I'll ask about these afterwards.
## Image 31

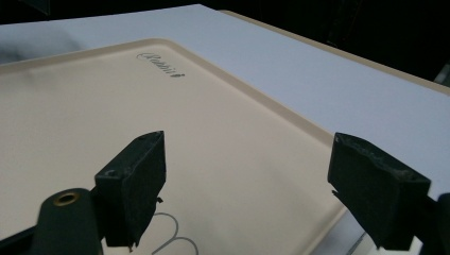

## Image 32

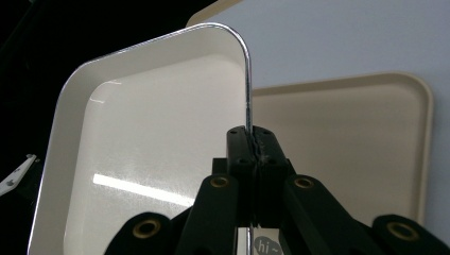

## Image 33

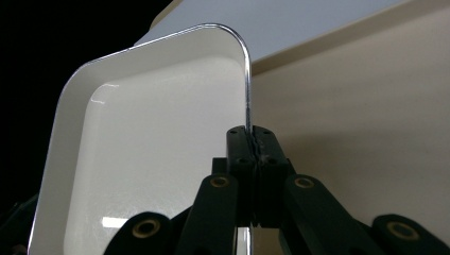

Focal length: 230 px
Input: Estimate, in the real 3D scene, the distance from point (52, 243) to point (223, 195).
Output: 213 millimeters
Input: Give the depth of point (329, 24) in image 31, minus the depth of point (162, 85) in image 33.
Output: 1303 millimeters
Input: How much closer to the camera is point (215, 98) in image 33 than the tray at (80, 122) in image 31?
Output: 66 millimeters
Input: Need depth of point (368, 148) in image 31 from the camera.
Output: 83 millimeters
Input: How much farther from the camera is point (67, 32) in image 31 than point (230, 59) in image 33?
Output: 264 millimeters
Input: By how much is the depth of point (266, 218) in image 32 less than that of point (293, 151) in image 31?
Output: 141 millimeters
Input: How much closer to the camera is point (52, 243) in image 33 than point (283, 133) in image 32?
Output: 73 millimeters
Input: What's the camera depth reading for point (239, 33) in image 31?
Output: 478 millimeters
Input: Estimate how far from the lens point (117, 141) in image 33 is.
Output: 207 millimeters
